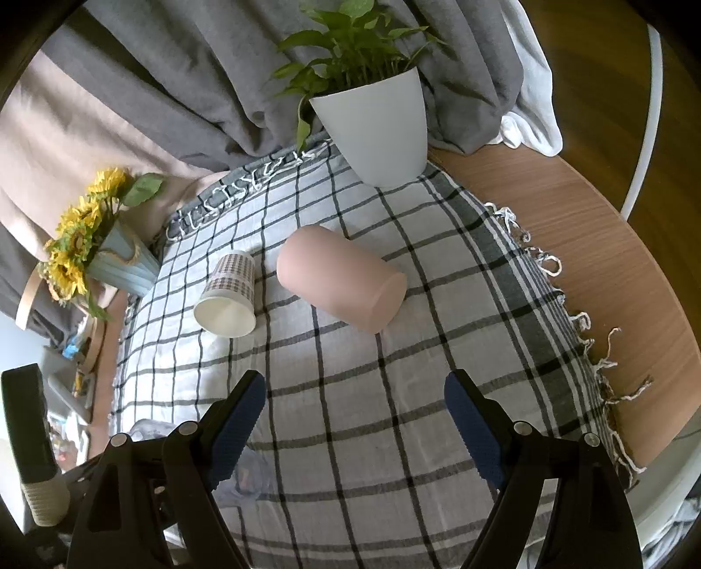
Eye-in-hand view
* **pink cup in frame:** Yes.
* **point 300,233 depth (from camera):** 23.9 centimetres.
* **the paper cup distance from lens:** 25.6 centimetres.
